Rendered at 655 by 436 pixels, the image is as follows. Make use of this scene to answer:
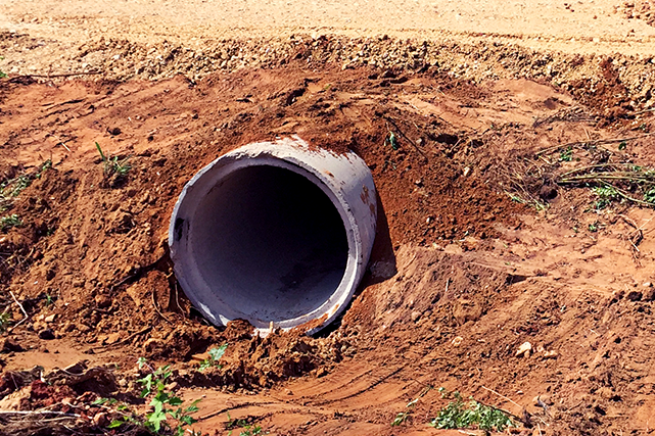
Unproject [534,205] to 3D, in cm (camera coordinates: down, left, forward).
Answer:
(-10, -170, 631)

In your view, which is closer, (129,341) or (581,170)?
(129,341)

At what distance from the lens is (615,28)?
858 centimetres

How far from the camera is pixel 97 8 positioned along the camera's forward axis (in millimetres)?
9852

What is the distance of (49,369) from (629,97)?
5551 millimetres

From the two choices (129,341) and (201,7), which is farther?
(201,7)

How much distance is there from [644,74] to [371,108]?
278 cm

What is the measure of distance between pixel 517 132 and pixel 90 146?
3.78 meters

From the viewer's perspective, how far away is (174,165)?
6.38 metres

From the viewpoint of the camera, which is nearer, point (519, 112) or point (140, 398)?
point (140, 398)

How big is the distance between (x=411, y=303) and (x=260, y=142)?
165cm

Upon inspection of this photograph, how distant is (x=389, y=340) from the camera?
5498mm

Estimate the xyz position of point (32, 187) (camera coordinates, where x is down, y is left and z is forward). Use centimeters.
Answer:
(-26, 247, 638)

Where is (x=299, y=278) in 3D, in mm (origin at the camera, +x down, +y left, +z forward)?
(523, 240, 6650)

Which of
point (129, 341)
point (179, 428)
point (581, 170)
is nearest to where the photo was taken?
point (179, 428)

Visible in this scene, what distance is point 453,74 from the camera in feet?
24.7

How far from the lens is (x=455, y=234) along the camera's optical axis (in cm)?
603

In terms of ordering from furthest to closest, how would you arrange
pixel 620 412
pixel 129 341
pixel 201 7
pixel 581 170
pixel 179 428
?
pixel 201 7 → pixel 581 170 → pixel 129 341 → pixel 620 412 → pixel 179 428

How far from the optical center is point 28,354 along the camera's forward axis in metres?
5.14

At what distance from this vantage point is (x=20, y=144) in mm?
6813

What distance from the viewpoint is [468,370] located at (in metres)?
5.15

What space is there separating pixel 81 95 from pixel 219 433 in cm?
438

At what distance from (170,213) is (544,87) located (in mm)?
3745
